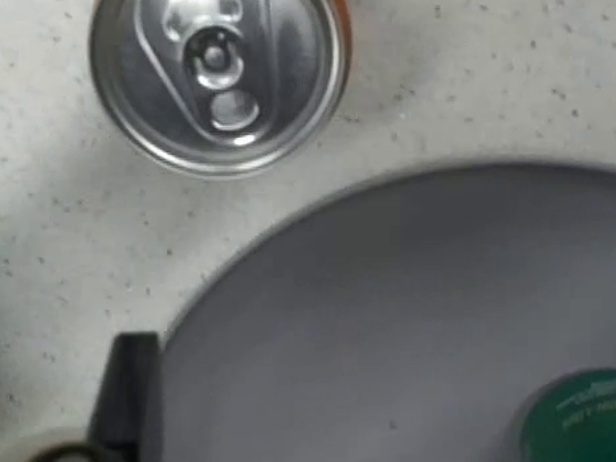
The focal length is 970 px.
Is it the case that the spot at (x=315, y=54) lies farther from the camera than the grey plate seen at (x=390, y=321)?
Nope.
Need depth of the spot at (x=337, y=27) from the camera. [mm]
Along the camera's viewing axis, the spot at (x=337, y=27) is 203 millimeters out.
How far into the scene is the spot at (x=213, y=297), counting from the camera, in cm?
The camera is separated from the spot at (x=213, y=297) by 32.8 centimeters.
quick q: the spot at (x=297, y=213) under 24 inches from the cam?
Yep.
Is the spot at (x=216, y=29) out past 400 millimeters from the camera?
Nope.
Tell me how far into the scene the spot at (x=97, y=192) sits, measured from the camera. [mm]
In this image, the depth of the spot at (x=97, y=192) is roughly 319 millimeters.
